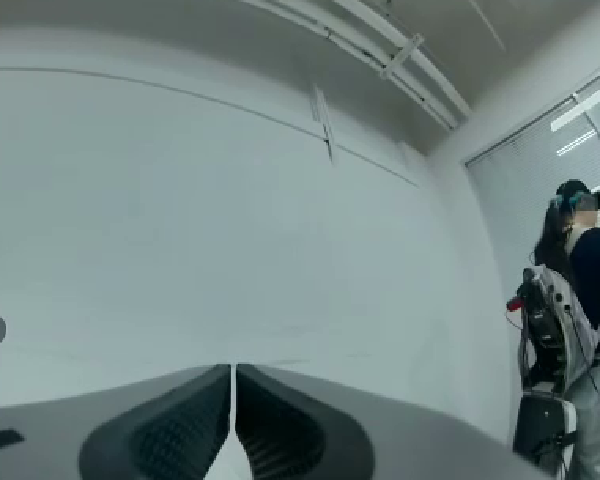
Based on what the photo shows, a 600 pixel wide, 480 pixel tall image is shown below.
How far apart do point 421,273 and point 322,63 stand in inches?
70.82

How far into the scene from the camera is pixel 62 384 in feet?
1.115

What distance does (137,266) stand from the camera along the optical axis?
22.16 inches

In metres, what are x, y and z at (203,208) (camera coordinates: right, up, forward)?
(-0.318, 0.109, 0.748)

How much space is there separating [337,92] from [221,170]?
4.665 feet

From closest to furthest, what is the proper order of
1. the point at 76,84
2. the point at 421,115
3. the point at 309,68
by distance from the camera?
the point at 76,84
the point at 309,68
the point at 421,115

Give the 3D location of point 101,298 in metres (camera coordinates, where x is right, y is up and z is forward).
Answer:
(-0.517, -0.160, 0.476)

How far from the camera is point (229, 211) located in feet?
2.624

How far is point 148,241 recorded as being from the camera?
0.605 metres

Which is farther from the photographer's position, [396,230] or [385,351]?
[396,230]

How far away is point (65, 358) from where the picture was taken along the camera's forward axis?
368 mm

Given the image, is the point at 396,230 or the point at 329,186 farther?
the point at 396,230

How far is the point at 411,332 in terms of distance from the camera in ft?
3.825

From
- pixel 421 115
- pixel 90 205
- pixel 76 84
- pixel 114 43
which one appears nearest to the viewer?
pixel 90 205

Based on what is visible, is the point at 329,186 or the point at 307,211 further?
the point at 329,186

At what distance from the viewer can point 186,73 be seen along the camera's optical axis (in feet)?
3.211

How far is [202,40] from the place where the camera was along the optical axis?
116.0cm

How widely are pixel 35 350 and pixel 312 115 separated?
5.531 feet

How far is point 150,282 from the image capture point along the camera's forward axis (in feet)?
1.875

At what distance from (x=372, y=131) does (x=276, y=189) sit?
4.058 ft

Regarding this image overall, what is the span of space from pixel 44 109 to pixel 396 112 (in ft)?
9.106

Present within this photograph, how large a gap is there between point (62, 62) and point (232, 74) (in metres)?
0.897

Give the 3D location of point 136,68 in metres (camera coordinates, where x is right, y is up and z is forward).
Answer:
(-0.701, 0.824, 0.785)
